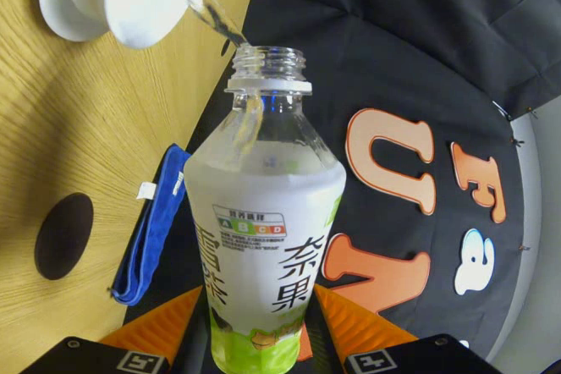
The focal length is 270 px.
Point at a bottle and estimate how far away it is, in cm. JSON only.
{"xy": [265, 174], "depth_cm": 7.5}
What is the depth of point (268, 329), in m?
0.10
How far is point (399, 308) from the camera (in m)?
0.48
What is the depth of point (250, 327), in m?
0.10
